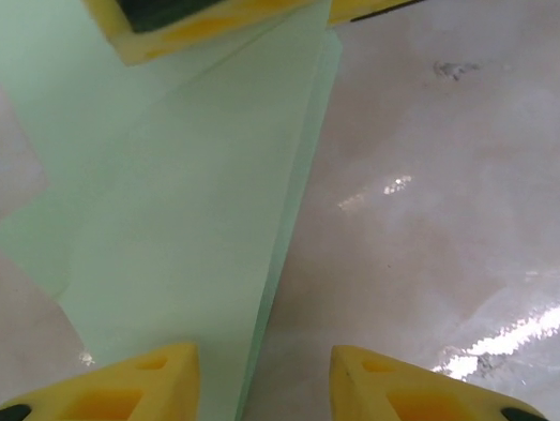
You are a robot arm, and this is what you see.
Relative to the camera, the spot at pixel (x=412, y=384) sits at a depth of 0.073m.
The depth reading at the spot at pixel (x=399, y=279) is 0.118m.
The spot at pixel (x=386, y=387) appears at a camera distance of 0.072m.
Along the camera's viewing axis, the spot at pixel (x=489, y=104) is 0.121m out.
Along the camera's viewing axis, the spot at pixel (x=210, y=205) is 0.119m out.
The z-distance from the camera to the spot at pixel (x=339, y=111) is 0.122m.
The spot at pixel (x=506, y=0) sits 0.123m from the camera.
